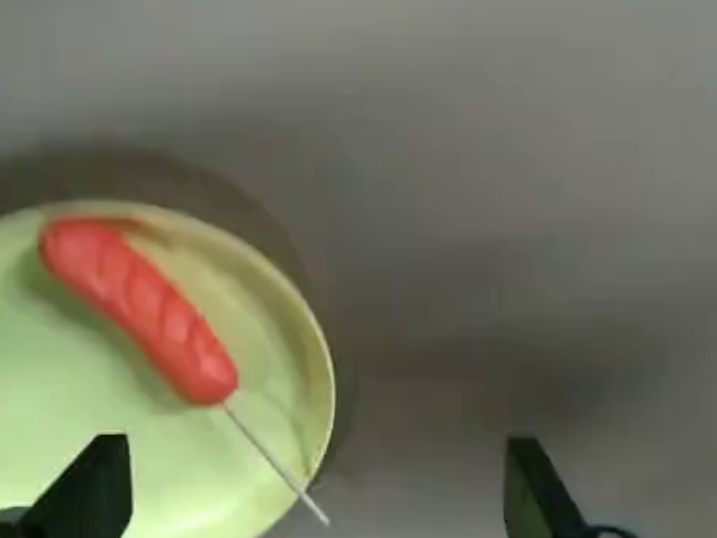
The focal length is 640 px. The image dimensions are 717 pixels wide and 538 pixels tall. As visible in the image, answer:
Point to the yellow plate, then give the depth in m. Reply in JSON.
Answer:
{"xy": [9, 396], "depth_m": 0.276}

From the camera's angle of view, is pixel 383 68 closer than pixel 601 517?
Yes

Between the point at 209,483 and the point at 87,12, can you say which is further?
the point at 209,483

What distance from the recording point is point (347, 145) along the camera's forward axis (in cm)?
26.7

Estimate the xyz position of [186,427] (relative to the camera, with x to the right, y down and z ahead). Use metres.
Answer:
(-0.080, 0.073, 0.297)

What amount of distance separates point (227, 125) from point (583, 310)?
0.20 meters

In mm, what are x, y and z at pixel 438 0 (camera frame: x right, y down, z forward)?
(32, -107, 249)

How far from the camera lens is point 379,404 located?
321mm

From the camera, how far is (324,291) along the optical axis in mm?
290

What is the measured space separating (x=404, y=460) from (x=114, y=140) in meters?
0.21

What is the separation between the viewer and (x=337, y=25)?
246 millimetres

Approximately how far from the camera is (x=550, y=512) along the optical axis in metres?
0.11

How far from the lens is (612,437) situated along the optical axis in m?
0.36

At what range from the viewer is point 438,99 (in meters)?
0.27

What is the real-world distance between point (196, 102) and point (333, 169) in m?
0.06

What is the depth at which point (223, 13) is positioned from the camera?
23.7cm

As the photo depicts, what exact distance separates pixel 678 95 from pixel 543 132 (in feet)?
0.21
